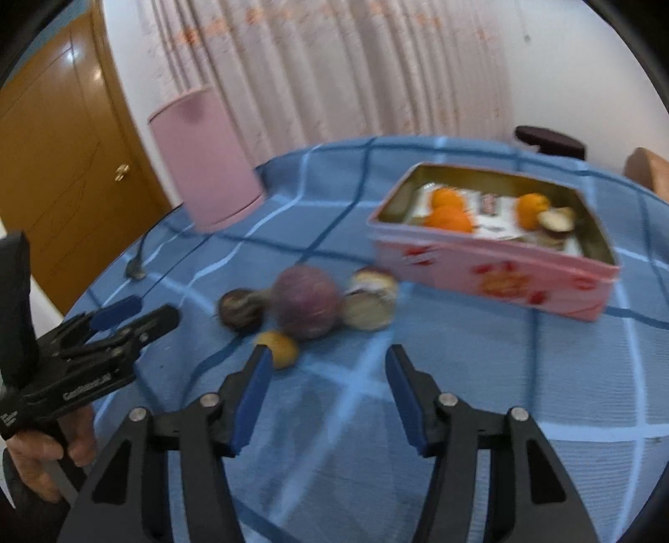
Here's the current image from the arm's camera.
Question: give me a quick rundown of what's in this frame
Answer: A gripper's two black jaws with blue pads reach over a blue checked cloth holding a few small round items, a pink tin with orange things in it and a pink cylinder, with a second gripper held by a hand at left.

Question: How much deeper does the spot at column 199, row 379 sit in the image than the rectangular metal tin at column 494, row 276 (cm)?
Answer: 2.2

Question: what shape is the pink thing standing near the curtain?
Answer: Cylindrical

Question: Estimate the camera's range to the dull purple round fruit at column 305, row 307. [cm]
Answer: 14.4

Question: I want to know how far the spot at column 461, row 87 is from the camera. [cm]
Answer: 118.8

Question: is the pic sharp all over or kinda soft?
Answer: Kinda soft and slightly blurry

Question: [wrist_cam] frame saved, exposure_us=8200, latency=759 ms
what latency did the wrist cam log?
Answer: The logged latency was 759 ms.

